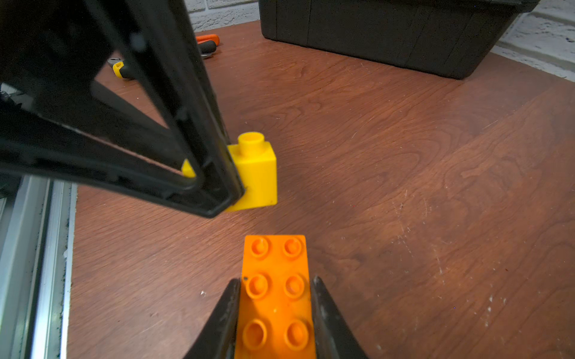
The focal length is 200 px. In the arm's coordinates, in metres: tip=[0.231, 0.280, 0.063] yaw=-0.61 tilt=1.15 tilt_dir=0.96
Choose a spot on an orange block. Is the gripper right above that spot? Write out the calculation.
Orange block: at (274, 333)
Spot straight below the gripper: (279, 290)
Error right in the picture ≈ -0.001 m
Error up in the picture ≈ -0.016 m
Picture right, in the arm's axes = (cos(yaw), sin(yaw)) = (cos(-0.61), sin(-0.61)) = (0.820, -0.573)
Picture up, in the arm's axes = (-sin(yaw), cos(yaw)) = (0.573, 0.820)
Move = error right × picture right + error up × picture up = -0.001 × (0.820, -0.573) + (-0.016) × (0.573, 0.820) = (-0.010, -0.013) m
Goal = tip + move = (0.231, 0.280) + (-0.010, -0.013) = (0.221, 0.267) m
Length of the move = √((-0.010)² + (-0.013)²) = 0.016 m
Lined up (within 0.02 m)? 0.016 < 0.02, so yes
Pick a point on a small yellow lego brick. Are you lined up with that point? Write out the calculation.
Small yellow lego brick: at (252, 153)
Spot straight below the gripper: (279, 290)
Error right in the picture ≈ -0.010 m
Error up in the picture ≈ 0.031 m
Picture right, in the arm's axes = (cos(yaw), sin(yaw)) = (cos(-0.61), sin(-0.61)) = (0.820, -0.573)
Picture up, in the arm's axes = (-sin(yaw), cos(yaw)) = (0.573, 0.820)
Move = error right × picture right + error up × picture up = -0.010 × (0.820, -0.573) + 0.031 × (0.573, 0.820) = (0.010, 0.031) m
Goal = tip + move = (0.231, 0.280) + (0.010, 0.031) = (0.241, 0.311) m
Length of the move = √(0.010² + 0.031²) = 0.033 m
Lined up (within 0.02 m)? 0.033 ≥ 0.02, so no
